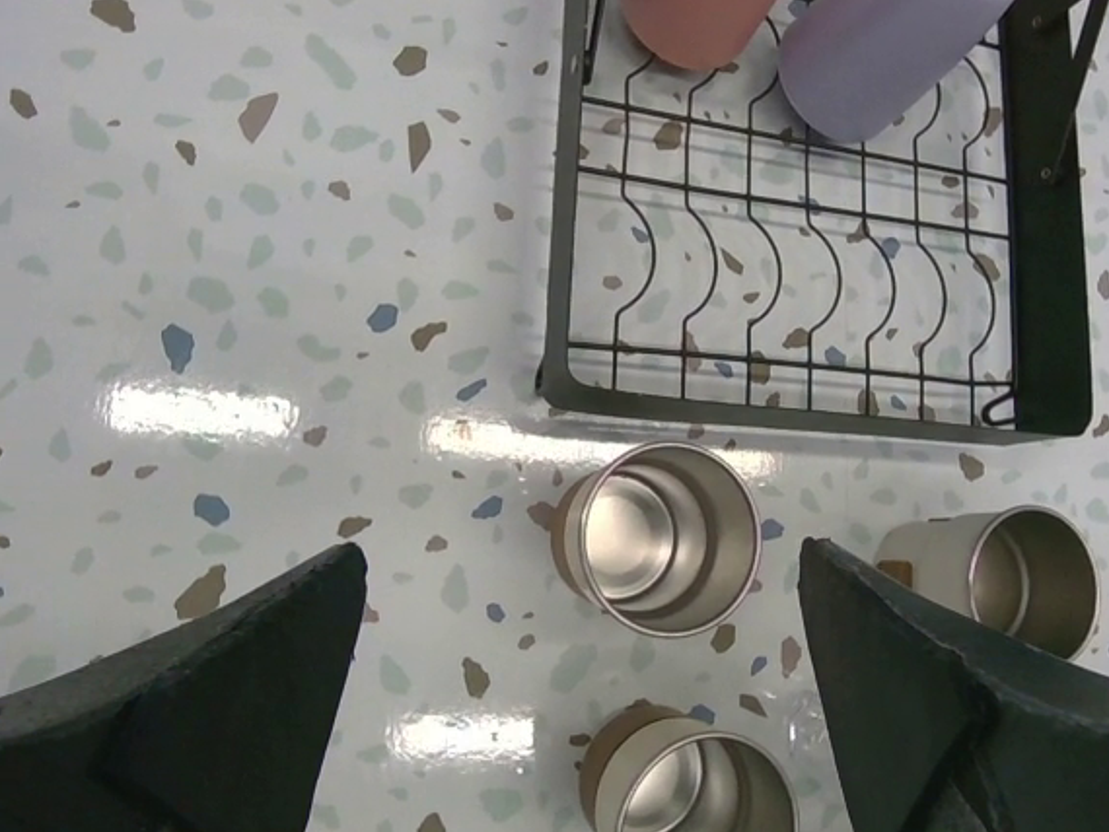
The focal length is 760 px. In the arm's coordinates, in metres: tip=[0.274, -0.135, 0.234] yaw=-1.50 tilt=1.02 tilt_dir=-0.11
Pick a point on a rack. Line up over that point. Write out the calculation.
Rack: at (753, 273)
Spot straight below the gripper: (471, 551)
Offset right in the picture ~ 0.150 m
Offset up in the picture ~ 0.153 m
Picture right, in the arm's axes = (cos(yaw), sin(yaw)) = (cos(-1.50), sin(-1.50)) = (0.071, -0.997)
Picture up, in the arm's axes = (-sin(yaw), cos(yaw)) = (0.997, 0.071)
Move = offset right * picture right + offset up * picture up = 0.150 * (0.071, -0.997) + 0.153 * (0.997, 0.071) = (0.163, -0.139) m
New position = tip + move = (0.274, -0.135) + (0.163, -0.139) = (0.437, -0.274) m
Distance to move = sqrt(0.163**2 + (-0.139)**2) = 0.214 m
Lined up already (within 0.02 m)? 0.214 >= 0.02, so no
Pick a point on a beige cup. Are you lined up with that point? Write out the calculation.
Beige cup: at (1016, 570)
Spot straight below the gripper: (471, 551)
Offset right in the picture ~ 0.288 m
Offset up in the picture ~ -0.010 m
Picture right, in the arm's axes = (cos(yaw), sin(yaw)) = (cos(-1.50), sin(-1.50)) = (0.071, -0.997)
Picture up, in the arm's axes = (-sin(yaw), cos(yaw)) = (0.997, 0.071)
Move = offset right * picture right + offset up * picture up = 0.288 * (0.071, -0.997) + (-0.010) * (0.997, 0.071) = (0.010, -0.288) m
New position = tip + move = (0.274, -0.135) + (0.010, -0.288) = (0.284, -0.423) m
Distance to move = sqrt(0.010**2 + (-0.288)**2) = 0.288 m
Lined up (within 0.02 m)? 0.288 >= 0.02, so no
